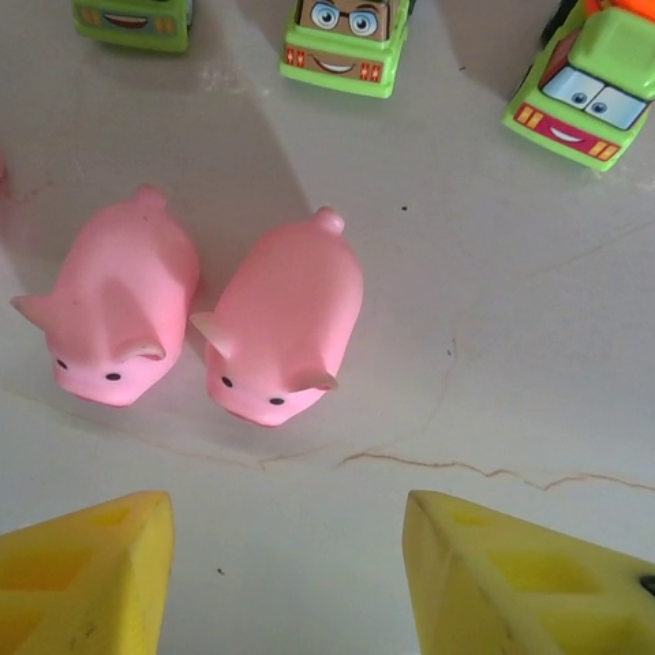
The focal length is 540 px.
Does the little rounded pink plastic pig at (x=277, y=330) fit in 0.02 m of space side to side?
No
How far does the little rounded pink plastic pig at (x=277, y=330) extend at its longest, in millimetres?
About 45 mm, I think.
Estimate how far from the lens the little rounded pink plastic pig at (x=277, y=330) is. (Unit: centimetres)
Around 11 cm.
